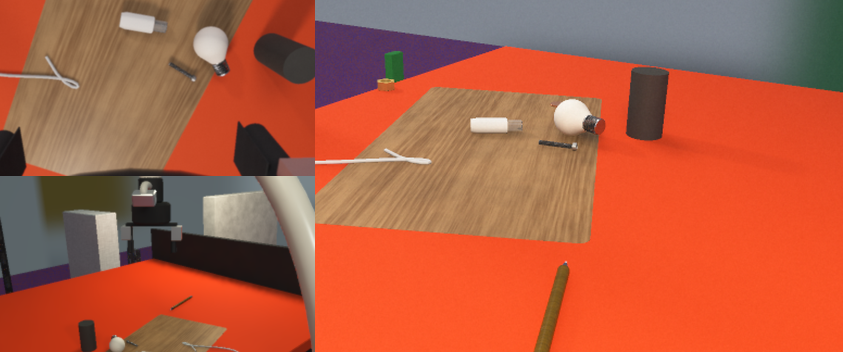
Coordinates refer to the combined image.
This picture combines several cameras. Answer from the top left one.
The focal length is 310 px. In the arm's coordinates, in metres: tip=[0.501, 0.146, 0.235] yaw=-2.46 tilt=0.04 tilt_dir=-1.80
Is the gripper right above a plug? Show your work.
Plug: pixel (142, 23)
Spot straight below the gripper: (119, 27)
Offset right in the image ≈ 0.025 m
Offset up in the image ≈ 0.007 m
Image right, in the arm's axes = (cos(yaw), sin(yaw)) = (cos(-2.46), sin(-2.46)) = (-0.777, -0.630)
Image up, in the arm's axes = (-sin(yaw), cos(yaw)) = (0.630, -0.777)
Move = offset right × image right + offset up × image up = 0.025 × (-0.777, -0.630) + 0.007 × (0.630, -0.777) = (-0.015, -0.021) m
Goal = tip + move = (0.501, 0.146) + (-0.015, -0.021) = (0.486, 0.125) m
Length of the move = √((-0.015)² + (-0.021)²) = 0.026 m
Lined up (within 0.02 m)? 0.026 ≥ 0.02, so no
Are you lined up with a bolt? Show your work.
Bolt: pixel (183, 71)
Spot straight below the gripper: (119, 27)
Offset right in the image ≈ 0.073 m
Offset up in the image ≈ -0.054 m
Image right, in the arm's axes = (cos(yaw), sin(yaw)) = (cos(-2.46), sin(-2.46)) = (-0.777, -0.630)
Image up, in the arm's axes = (-sin(yaw), cos(yaw)) = (0.630, -0.777)
Move = offset right × image right + offset up × image up = 0.073 × (-0.777, -0.630) + (-0.054) × (0.630, -0.777) = (-0.091, -0.004) m
Goal = tip + move = (0.501, 0.146) + (-0.091, -0.004) = (0.410, 0.142) m
Length of the move = √((-0.091)² + (-0.004)²) = 0.091 m
Lined up (within 0.02 m)? 0.091 ≥ 0.02, so no
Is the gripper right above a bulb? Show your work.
Bulb: pixel (213, 48)
Spot straight below the gripper: (119, 27)
Offset right in the image ≈ 0.098 m
Offset up in the image ≈ -0.019 m
Image right, in the arm's axes = (cos(yaw), sin(yaw)) = (cos(-2.46), sin(-2.46)) = (-0.777, -0.630)
Image up, in the arm's axes = (-sin(yaw), cos(yaw)) = (0.630, -0.777)
Move = offset right × image right + offset up × image up = 0.098 × (-0.777, -0.630) + (-0.019) × (0.630, -0.777) = (-0.088, -0.047) m
Goal = tip + move = (0.501, 0.146) + (-0.088, -0.047) = (0.413, 0.099) m
Length of the move = √((-0.088)² + (-0.047)²) = 0.100 m
Lined up (within 0.02 m)? 0.100 ≥ 0.02, so no
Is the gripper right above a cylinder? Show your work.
Cylinder: pixel (288, 57)
Spot straight below the gripper: (119, 27)
Offset right in the image ≈ 0.161 m
Offset up in the image ≈ -0.022 m
Image right, in the arm's axes = (cos(yaw), sin(yaw)) = (cos(-2.46), sin(-2.46)) = (-0.777, -0.630)
Image up, in the arm's axes = (-sin(yaw), cos(yaw)) = (0.630, -0.777)
Move = offset right × image right + offset up × image up = 0.161 × (-0.777, -0.630) + (-0.022) × (0.630, -0.777) = (-0.139, -0.084) m
Goal = tip + move = (0.501, 0.146) + (-0.139, -0.084) = (0.362, 0.062) m
Length of the move = √((-0.139)² + (-0.084)²) = 0.162 m
Lined up (within 0.02 m)? 0.162 ≥ 0.02, so no
